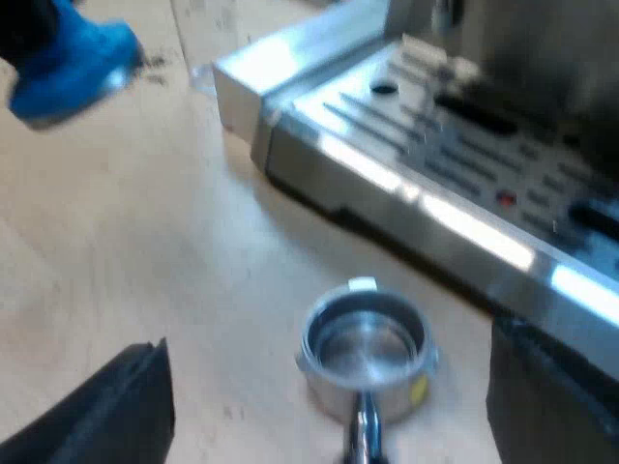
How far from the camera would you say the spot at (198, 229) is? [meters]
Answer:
From the viewpoint of this photo, the spot at (198, 229) is 0.37 m away.
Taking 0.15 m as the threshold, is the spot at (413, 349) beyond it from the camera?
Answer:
yes
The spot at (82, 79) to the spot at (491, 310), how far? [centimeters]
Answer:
As the crow flies, the spot at (82, 79) to the spot at (491, 310) is 24 cm.
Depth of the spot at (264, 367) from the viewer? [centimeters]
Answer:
The spot at (264, 367) is at a depth of 30 cm.
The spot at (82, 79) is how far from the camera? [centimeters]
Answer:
The camera is separated from the spot at (82, 79) by 19 cm.
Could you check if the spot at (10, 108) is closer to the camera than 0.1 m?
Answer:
no
